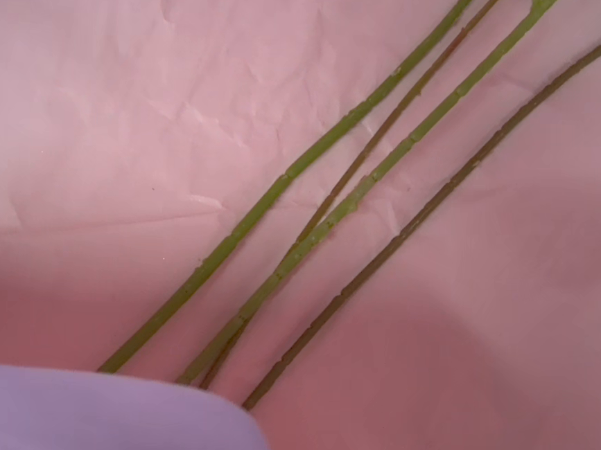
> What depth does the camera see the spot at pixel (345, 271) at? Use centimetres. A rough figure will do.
20 centimetres
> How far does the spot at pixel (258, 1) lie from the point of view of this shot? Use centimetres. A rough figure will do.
22 centimetres
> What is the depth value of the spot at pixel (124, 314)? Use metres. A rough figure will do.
0.18 metres
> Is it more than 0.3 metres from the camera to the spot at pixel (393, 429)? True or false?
false
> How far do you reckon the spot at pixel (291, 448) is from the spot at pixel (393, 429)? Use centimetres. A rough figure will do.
4 centimetres
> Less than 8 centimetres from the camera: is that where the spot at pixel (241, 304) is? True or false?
false
